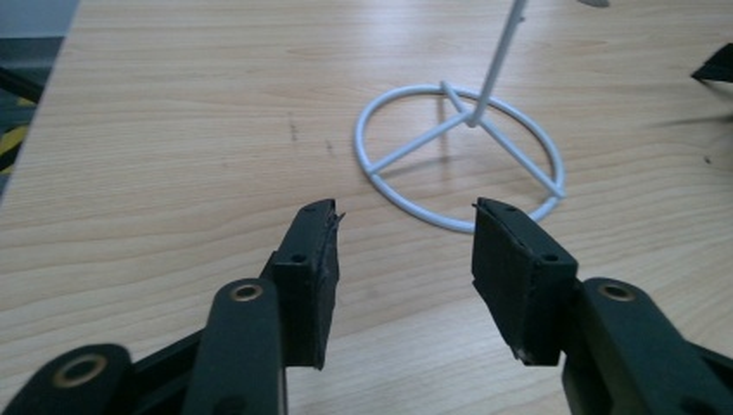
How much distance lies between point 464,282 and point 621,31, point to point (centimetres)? 39.2 cm
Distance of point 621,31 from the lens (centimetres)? 40.3 cm
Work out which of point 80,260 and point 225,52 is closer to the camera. point 80,260
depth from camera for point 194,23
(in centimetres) 31.1 cm
